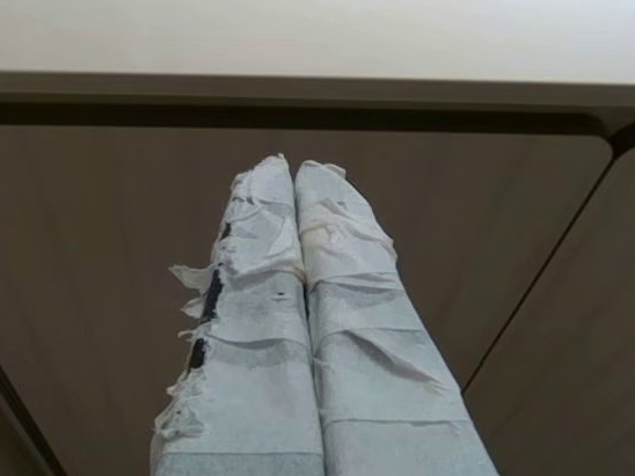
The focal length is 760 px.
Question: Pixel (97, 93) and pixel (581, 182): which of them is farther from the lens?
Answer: pixel (581, 182)

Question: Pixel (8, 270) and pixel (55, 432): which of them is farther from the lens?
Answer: pixel (55, 432)

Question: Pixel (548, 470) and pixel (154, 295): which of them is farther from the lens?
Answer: pixel (548, 470)

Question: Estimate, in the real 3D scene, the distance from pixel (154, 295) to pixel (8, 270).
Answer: about 10.3 centimeters

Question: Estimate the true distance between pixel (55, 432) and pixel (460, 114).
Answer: about 57.1 centimeters

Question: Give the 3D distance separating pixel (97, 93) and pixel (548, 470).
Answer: about 73.8 centimeters

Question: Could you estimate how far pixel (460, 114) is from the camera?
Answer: about 40.1 centimeters

